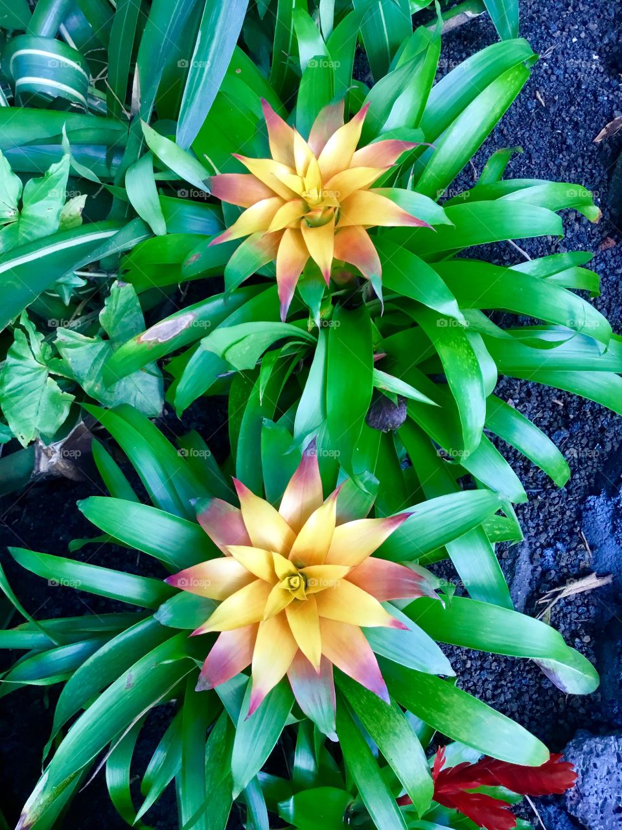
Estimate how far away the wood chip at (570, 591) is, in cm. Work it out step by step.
Endpoints: (537, 615), (613, 575)
Real size ≈ 7.4 cm
Size in pixels = √((613 - 537)² + (615 - 575)²) = 86 px
Focal length ≈ 780 px
Distance from the camera = focal length · real size / size in pixels = 780 · 7.4 / 86 = 67.1 cm
